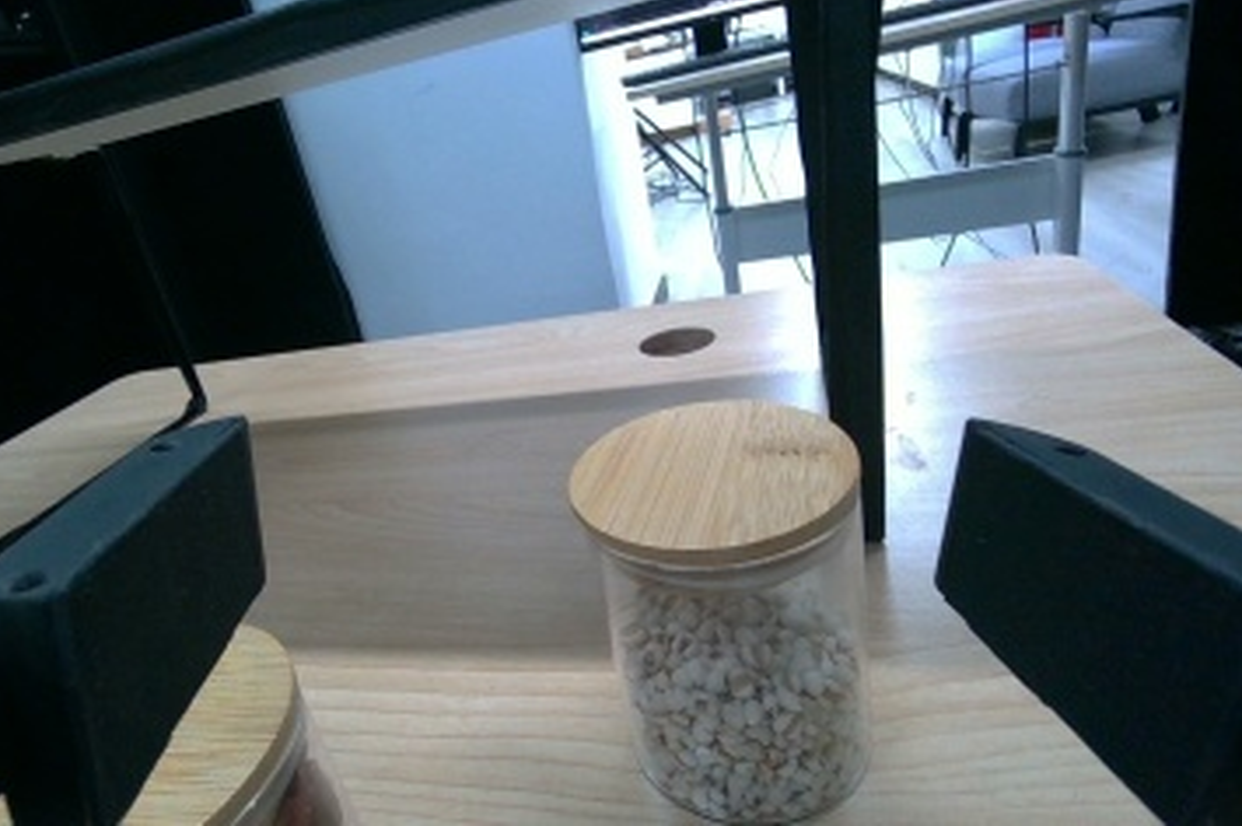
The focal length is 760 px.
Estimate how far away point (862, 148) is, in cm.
21.1
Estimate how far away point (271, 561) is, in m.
0.38
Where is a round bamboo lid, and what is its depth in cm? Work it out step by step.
Location: (718, 481)
Edges: (572, 483), (858, 483)
Apparent span = 858 − 572 = 286 px
Physical span ≈ 6.4 cm
Distance from the camera = focal length × physical span ÷ apparent span = 760 × 6.4 ÷ 286 = 17.0 cm
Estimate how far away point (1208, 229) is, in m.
1.21
